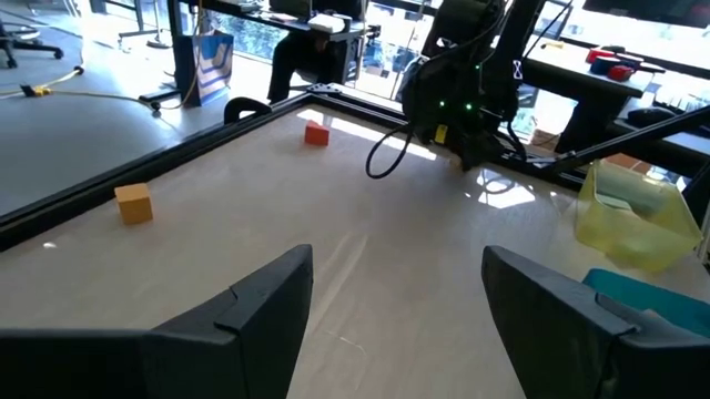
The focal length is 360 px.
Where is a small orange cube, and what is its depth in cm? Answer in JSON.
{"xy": [134, 204], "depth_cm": 38.1}
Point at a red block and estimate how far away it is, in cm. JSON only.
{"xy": [316, 134], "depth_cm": 62.2}
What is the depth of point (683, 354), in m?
0.047
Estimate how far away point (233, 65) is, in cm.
344.1
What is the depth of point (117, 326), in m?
0.296
